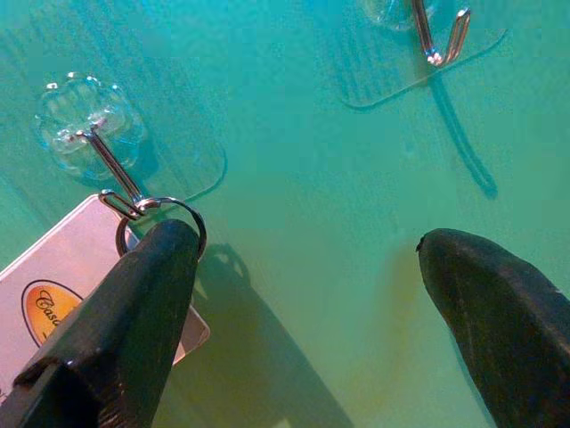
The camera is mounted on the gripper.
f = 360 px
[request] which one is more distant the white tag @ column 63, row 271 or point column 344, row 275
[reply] Point column 344, row 275
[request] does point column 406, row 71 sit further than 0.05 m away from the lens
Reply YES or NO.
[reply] YES
